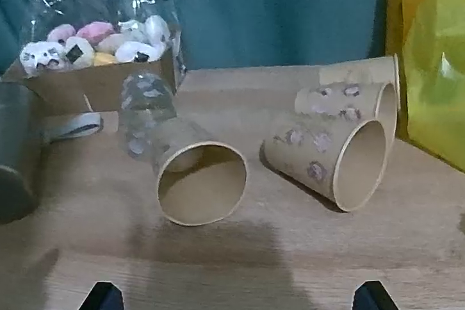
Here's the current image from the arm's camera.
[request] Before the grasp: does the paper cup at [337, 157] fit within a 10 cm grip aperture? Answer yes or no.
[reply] yes
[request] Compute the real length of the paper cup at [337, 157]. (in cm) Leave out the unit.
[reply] 9.7
